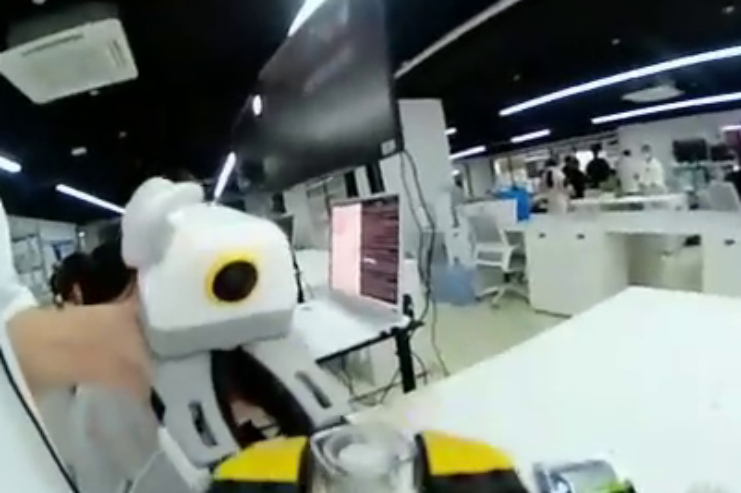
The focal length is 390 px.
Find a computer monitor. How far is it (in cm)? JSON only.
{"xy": [363, 226], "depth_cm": 83.3}
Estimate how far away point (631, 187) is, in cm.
431.9
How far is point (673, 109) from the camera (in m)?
3.86
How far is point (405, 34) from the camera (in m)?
3.13
